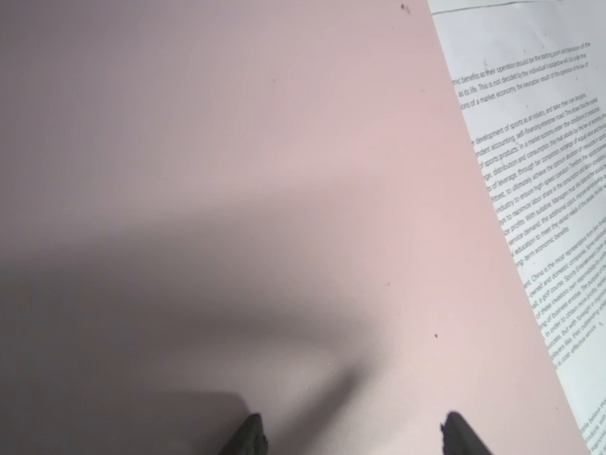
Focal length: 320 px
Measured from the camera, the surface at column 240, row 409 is 3.7 in away.
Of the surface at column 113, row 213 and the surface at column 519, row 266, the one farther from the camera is the surface at column 519, row 266.
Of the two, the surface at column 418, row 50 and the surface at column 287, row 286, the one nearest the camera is the surface at column 287, row 286.
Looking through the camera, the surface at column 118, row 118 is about 3.7 in away.
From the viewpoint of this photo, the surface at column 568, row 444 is 5.4 in away.
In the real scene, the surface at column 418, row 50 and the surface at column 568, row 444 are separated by 7.5 in, point to point.
